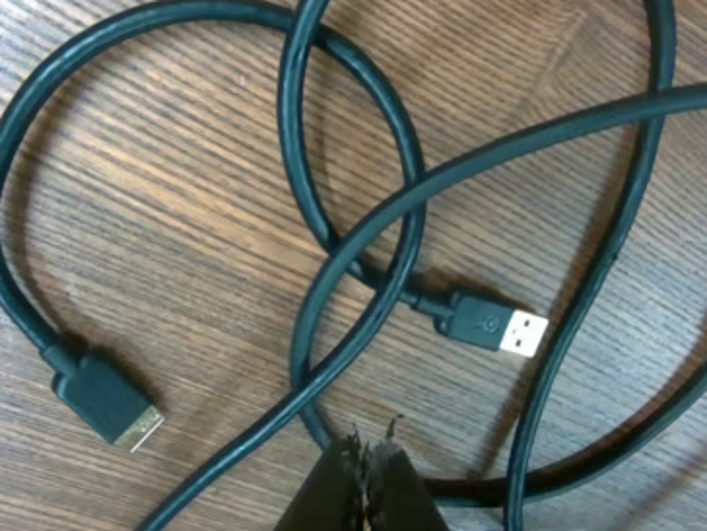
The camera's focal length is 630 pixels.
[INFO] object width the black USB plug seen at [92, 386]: 0.014 m
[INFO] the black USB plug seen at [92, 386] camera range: 0.154 m
